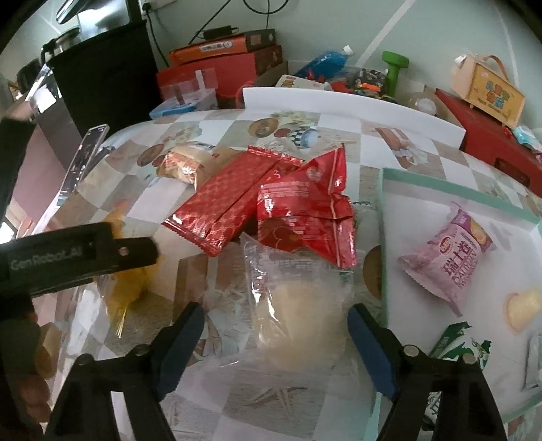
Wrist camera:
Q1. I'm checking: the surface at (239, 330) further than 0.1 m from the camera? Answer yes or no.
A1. yes

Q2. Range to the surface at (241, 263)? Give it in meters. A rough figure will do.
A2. around 0.17 m

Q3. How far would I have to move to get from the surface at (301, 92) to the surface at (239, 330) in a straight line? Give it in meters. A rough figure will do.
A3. around 0.36 m

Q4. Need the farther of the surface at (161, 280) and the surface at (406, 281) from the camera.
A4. the surface at (161, 280)

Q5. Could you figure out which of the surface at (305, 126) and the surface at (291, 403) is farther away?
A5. the surface at (305, 126)

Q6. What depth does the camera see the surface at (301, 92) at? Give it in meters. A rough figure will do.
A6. around 0.33 m

